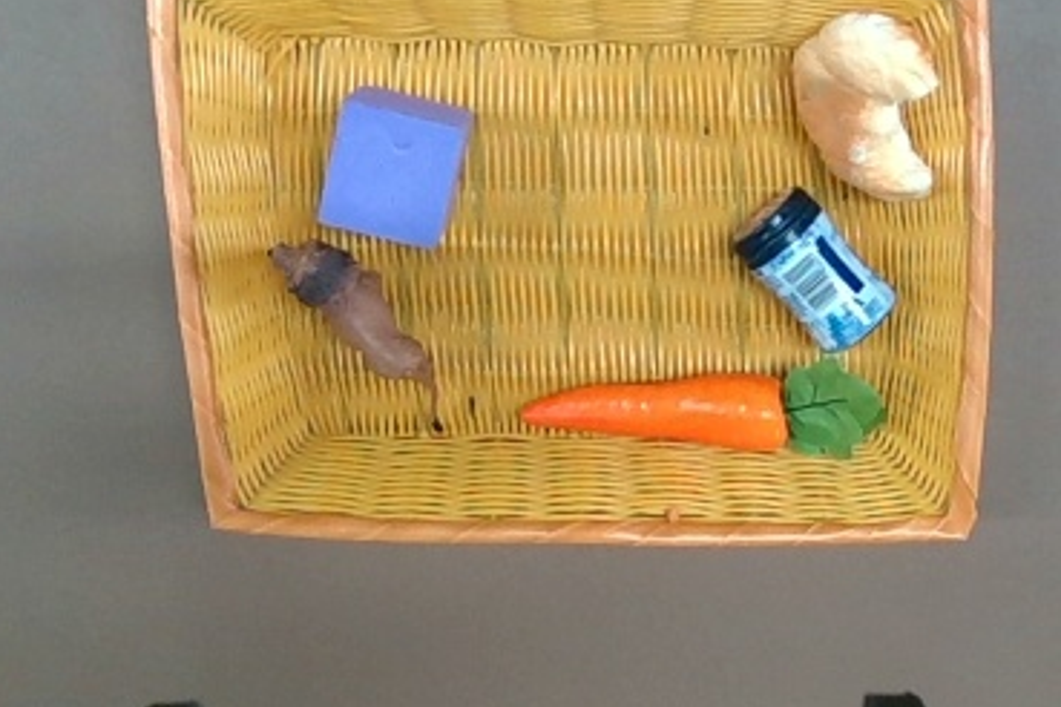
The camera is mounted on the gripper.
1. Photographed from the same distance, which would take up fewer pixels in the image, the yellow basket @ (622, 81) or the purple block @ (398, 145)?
the purple block
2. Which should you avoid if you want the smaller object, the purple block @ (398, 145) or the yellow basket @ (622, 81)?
the yellow basket
